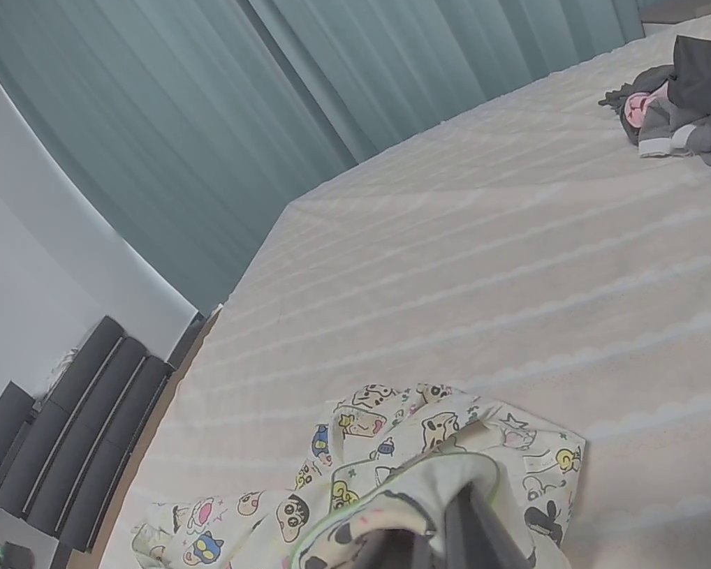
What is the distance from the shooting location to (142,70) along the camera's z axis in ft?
4.99

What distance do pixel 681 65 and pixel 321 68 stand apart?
1.35 metres

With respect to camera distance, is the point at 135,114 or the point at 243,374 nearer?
the point at 243,374

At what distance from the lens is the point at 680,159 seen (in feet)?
1.22

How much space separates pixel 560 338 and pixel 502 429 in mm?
116

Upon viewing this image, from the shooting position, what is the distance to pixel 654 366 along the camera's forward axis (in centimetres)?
24.0

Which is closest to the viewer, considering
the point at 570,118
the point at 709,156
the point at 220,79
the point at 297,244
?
the point at 709,156

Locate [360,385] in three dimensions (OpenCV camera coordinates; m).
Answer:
(0.005, 0.130, 0.462)

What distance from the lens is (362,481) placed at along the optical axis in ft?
1.05

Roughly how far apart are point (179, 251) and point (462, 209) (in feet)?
6.87

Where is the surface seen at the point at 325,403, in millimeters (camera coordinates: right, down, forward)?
(-44, 159, 474)

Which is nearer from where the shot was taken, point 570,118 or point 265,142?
point 570,118

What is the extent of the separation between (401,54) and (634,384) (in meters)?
1.43

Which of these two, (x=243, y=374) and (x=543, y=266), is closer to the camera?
(x=543, y=266)

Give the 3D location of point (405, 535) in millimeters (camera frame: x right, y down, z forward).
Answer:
(9, 58, 72)

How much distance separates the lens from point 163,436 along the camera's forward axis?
71.9 centimetres

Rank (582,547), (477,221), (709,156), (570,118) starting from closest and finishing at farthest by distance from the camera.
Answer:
(582,547)
(709,156)
(477,221)
(570,118)

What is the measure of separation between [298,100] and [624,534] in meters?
1.68

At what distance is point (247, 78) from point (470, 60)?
94.1cm

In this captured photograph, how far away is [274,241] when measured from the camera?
1.24 m

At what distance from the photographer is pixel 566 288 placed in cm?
36.4

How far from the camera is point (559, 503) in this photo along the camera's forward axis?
0.21m

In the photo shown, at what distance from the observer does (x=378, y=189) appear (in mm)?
993
